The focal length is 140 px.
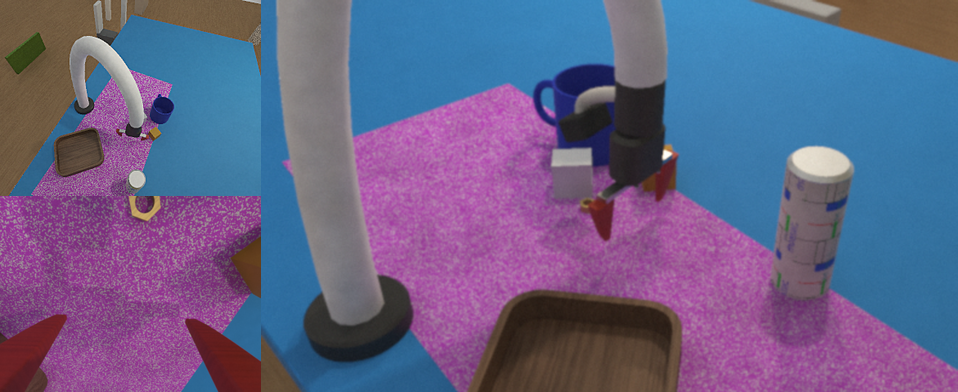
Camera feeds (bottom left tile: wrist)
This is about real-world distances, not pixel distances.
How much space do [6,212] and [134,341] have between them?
13.2 cm

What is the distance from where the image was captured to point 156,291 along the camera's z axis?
0.107m

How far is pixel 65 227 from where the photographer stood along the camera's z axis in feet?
0.293

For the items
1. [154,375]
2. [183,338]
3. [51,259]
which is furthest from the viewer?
[154,375]

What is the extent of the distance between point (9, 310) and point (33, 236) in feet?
0.230

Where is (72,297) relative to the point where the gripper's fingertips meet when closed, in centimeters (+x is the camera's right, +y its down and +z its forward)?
(-4.4, -1.4, 1.9)

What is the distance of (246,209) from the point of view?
0.270 feet

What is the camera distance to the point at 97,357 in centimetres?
13.9

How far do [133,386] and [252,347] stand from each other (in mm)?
126

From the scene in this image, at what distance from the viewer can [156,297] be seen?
0.109 metres

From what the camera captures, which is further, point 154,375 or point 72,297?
point 154,375

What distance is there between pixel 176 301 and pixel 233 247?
0.171ft

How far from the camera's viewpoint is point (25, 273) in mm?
103

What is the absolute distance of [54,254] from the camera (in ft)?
0.318

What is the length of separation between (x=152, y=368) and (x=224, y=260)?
118mm

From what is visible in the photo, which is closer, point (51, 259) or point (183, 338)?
point (51, 259)

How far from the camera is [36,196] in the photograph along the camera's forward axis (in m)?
0.083

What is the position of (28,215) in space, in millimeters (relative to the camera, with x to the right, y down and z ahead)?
(-64, -49, 87)

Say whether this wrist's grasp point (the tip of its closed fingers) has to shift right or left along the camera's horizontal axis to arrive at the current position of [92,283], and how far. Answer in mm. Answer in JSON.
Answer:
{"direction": "left", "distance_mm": 26}

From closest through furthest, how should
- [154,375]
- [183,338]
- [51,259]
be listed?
[51,259], [183,338], [154,375]

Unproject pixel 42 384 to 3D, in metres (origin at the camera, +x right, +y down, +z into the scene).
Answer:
(-0.094, 0.097, 0.148)

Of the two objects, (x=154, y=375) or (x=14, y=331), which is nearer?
(x=14, y=331)

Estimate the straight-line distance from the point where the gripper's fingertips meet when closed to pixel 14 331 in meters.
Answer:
0.112

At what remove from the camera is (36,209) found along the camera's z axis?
0.085 m

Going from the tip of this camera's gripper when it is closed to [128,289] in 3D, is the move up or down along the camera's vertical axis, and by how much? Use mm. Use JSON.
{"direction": "up", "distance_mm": 20}

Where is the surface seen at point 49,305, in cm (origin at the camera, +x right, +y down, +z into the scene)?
(-6.7, 0.9, 11.5)

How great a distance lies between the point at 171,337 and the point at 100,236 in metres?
0.101
